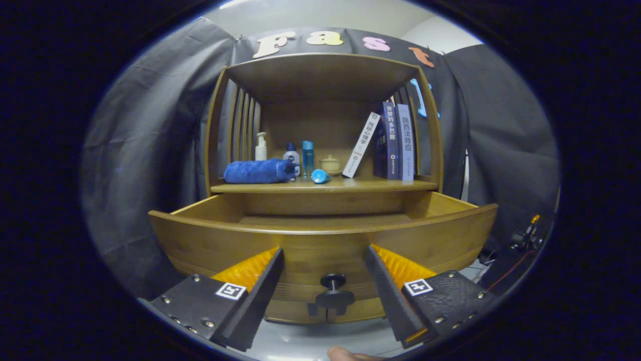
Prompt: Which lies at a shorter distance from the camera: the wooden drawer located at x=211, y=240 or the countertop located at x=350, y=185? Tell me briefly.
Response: It's the wooden drawer.

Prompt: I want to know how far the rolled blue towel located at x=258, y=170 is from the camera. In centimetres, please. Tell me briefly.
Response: It's roughly 35.8 centimetres from the lens.

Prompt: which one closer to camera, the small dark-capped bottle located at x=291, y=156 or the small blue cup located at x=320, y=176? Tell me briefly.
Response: Going with the small blue cup.

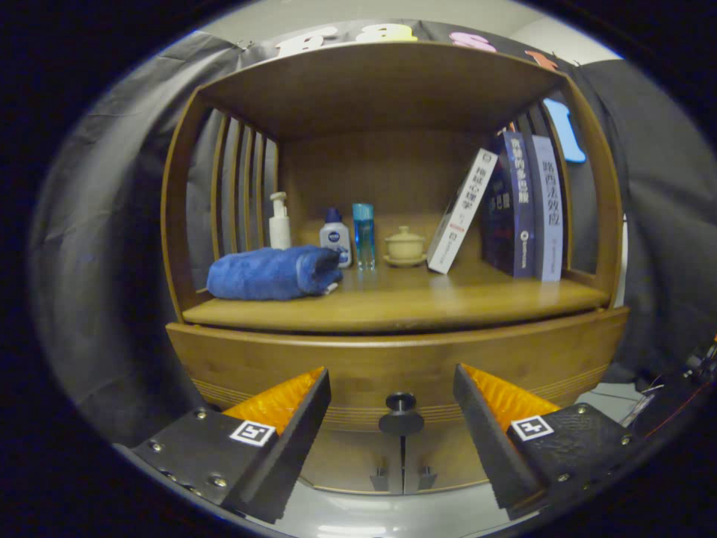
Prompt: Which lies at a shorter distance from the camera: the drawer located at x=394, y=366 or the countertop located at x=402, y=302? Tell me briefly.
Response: It's the drawer.

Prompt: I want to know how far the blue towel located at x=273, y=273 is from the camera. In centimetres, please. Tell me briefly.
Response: It's roughly 27.7 centimetres from the lens.

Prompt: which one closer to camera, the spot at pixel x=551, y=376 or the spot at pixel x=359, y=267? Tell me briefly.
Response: Going with the spot at pixel x=551, y=376.

